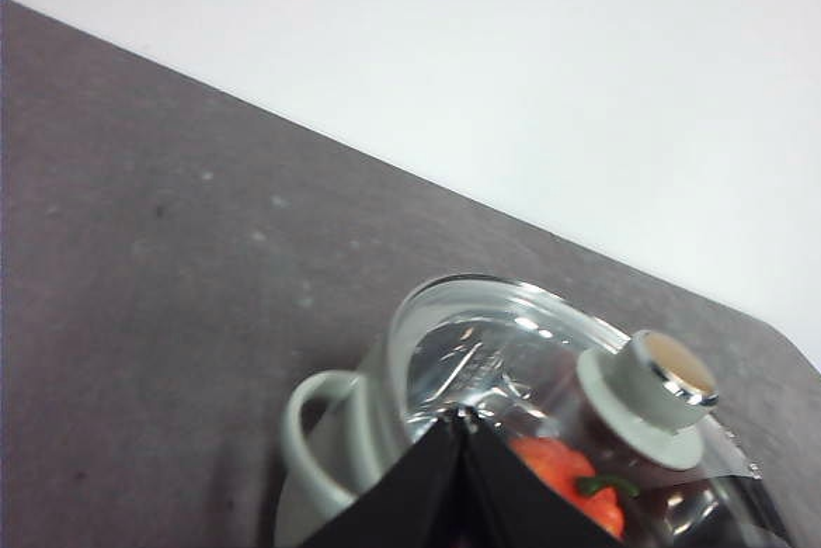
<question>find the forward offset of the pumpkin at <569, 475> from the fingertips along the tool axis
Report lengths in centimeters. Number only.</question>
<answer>17.0</answer>
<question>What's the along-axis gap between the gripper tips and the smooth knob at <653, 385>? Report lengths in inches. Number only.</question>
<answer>4.9</answer>
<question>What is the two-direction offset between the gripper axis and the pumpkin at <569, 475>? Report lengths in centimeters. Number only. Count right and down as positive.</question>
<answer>[5.8, 13.4]</answer>
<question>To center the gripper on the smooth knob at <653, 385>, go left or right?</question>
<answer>right</answer>
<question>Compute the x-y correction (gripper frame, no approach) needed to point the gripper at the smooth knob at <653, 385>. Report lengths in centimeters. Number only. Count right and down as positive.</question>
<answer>[8.2, 5.7]</answer>
